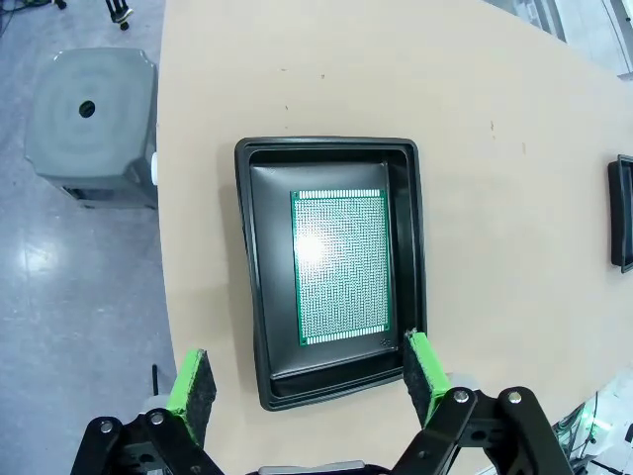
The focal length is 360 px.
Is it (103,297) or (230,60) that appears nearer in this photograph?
(230,60)

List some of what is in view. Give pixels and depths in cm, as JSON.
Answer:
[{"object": "grey stool", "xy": [94, 129], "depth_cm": 59.6}]

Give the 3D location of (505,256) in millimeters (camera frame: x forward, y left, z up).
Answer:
(348, -204, -16)

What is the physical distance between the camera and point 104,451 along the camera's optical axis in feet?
0.242

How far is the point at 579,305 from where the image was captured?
0.413 metres

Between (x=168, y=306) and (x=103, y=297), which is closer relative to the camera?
(x=168, y=306)

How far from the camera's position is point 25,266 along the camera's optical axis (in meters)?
0.919

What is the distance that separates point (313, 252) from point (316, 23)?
0.196 metres

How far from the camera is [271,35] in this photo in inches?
10.08

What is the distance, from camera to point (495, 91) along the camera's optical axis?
336mm

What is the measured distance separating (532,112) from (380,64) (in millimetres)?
218

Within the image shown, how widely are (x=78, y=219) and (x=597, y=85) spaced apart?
1379 millimetres

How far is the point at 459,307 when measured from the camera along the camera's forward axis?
1.077ft

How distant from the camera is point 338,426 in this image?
0.291m

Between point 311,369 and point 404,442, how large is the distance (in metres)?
0.144

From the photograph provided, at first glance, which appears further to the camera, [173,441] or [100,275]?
[100,275]

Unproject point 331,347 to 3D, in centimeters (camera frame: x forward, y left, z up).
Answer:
(28.3, -1.3, -8.6)

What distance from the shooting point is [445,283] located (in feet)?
1.052
